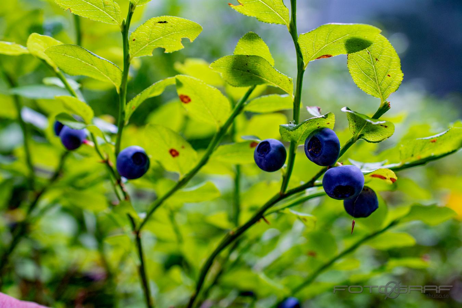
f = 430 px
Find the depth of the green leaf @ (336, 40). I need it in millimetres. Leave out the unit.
79

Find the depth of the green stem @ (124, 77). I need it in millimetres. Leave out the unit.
90

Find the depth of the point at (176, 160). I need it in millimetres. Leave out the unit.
103

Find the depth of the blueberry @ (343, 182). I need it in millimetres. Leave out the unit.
77

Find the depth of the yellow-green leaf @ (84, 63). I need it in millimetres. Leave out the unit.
89

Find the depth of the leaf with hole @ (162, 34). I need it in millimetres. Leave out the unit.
87

